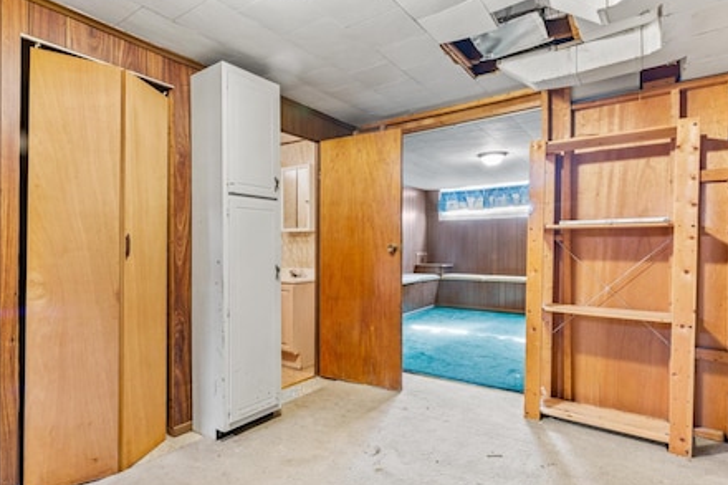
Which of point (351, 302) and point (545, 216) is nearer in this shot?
point (545, 216)

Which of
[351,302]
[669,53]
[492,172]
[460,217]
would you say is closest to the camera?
[669,53]

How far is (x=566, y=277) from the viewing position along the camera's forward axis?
10.9 ft

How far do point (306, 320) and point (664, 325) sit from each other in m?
2.64

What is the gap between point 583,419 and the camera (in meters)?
2.94

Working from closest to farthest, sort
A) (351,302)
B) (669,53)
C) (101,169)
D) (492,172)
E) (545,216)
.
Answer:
1. (101,169)
2. (669,53)
3. (545,216)
4. (351,302)
5. (492,172)

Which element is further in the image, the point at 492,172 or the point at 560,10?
the point at 492,172

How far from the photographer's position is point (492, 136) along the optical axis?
5195 millimetres

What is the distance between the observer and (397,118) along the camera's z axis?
13.1 feet

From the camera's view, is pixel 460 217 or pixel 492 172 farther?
pixel 460 217

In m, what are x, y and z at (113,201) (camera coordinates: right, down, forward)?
(-1.33, -0.22, 2.10)

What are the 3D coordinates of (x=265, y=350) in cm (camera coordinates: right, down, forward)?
(-68, 73, 281)

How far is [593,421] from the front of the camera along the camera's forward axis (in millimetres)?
2916

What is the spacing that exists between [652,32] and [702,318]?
175cm

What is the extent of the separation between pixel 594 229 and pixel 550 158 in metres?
0.58

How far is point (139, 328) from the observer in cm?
226

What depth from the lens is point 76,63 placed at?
6.57ft

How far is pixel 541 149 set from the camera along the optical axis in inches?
126

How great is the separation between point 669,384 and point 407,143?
350 cm

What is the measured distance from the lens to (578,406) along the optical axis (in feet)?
10.3

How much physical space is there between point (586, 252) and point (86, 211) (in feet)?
10.5

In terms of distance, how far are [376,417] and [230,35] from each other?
103 inches

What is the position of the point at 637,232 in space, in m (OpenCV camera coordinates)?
(1.76, -0.06, 3.09)
